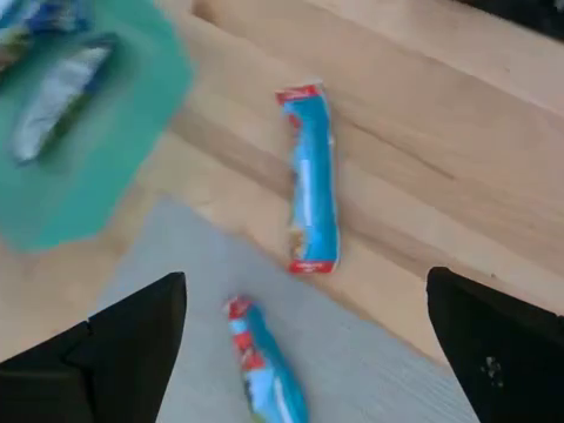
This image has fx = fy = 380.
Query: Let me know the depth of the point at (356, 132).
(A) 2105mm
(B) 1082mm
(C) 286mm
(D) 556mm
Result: C
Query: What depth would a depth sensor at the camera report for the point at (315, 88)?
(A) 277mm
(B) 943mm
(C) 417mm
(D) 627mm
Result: A
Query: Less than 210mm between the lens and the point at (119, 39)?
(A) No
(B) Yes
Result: A
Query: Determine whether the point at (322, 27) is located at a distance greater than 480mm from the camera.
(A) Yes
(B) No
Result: B
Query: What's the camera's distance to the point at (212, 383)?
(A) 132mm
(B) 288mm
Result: B
